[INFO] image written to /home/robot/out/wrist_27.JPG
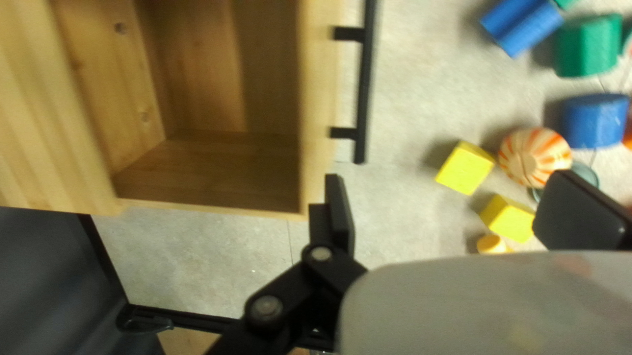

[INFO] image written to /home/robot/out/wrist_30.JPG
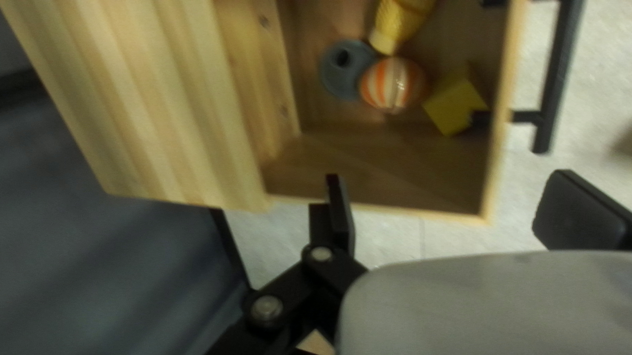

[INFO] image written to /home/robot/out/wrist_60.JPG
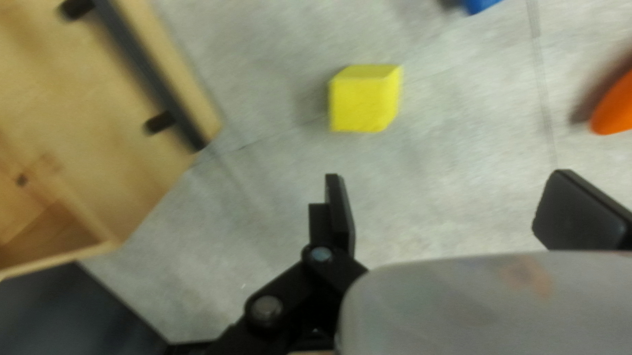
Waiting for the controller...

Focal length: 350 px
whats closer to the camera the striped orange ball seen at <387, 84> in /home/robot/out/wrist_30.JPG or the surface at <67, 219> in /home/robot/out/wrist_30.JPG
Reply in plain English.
The striped orange ball seen at <387, 84> in /home/robot/out/wrist_30.JPG, by the look of it.
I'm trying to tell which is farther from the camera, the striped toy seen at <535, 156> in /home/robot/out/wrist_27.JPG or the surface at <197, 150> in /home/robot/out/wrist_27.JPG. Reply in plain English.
My answer is the surface at <197, 150> in /home/robot/out/wrist_27.JPG.
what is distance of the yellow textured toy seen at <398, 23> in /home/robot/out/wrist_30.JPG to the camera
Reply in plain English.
The depth is 11.6in.
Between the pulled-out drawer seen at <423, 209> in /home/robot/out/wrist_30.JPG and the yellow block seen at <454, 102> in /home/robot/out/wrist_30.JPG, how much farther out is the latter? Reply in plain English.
I'd say 2.5in.
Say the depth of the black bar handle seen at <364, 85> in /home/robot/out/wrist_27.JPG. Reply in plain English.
It's 10.5in away.
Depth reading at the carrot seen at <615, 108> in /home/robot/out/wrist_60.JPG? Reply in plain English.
8.7in from the camera.
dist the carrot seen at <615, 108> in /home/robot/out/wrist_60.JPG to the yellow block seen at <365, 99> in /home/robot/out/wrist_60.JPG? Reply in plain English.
About 6.1in.
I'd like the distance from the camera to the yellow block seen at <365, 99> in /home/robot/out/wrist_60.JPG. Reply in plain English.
Maybe 9.7in.
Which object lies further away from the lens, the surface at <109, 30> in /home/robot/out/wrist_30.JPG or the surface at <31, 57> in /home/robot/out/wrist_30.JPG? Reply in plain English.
The surface at <31, 57> in /home/robot/out/wrist_30.JPG is further away.
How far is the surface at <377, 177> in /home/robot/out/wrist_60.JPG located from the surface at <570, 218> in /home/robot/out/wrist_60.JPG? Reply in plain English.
Close to 7.5in.
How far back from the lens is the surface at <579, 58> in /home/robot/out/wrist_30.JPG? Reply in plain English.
Looks like 10.5in.
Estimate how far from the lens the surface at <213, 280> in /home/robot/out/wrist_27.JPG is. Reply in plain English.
The depth is 21.1in.
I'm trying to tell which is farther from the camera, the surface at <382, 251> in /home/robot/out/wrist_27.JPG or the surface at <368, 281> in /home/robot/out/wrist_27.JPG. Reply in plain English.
I'd go with the surface at <382, 251> in /home/robot/out/wrist_27.JPG.
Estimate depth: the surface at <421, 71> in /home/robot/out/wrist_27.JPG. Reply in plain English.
Maybe 12.8in.
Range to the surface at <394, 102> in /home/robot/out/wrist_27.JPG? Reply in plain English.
Close to 13.6in.
